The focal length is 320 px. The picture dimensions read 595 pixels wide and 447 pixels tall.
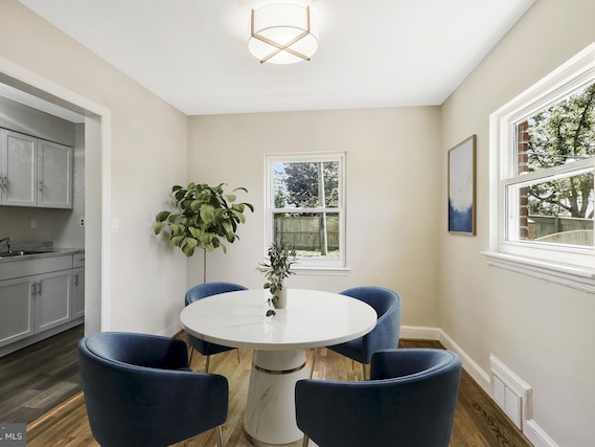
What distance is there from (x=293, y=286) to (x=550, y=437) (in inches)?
95.1

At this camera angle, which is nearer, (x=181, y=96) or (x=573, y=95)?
(x=573, y=95)

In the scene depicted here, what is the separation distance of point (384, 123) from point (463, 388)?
101 inches

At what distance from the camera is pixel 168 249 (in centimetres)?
337

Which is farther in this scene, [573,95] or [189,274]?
[189,274]

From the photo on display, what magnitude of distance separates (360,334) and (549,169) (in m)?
1.45

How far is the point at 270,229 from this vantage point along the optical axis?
374cm

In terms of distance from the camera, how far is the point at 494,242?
2.40 m

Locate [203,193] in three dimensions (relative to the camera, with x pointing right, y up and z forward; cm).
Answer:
(-94, 30, 317)

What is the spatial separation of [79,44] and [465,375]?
3858 millimetres

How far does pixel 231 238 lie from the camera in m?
3.26

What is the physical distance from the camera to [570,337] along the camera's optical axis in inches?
61.5

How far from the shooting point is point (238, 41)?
2.20 meters

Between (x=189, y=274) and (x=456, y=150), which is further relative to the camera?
(x=189, y=274)

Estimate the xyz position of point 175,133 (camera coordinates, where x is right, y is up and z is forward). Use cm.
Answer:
(-136, 100, 350)

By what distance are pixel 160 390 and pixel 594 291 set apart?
184 cm

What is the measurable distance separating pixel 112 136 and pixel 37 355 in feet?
7.06

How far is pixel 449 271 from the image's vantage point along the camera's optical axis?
3159 millimetres

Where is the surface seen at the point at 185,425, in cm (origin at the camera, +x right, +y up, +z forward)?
(-45, -82, 128)

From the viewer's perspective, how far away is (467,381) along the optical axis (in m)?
2.56

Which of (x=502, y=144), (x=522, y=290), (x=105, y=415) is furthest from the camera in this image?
(x=502, y=144)

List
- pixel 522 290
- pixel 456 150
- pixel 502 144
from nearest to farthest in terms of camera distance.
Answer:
pixel 522 290, pixel 502 144, pixel 456 150

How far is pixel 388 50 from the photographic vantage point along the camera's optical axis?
7.67 feet
